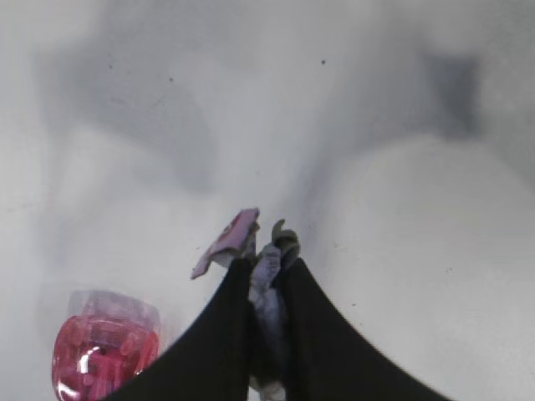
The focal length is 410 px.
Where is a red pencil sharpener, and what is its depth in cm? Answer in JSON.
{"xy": [106, 344], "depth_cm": 15.6}
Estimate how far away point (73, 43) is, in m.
0.14
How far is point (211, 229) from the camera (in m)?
0.16
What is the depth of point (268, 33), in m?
0.14
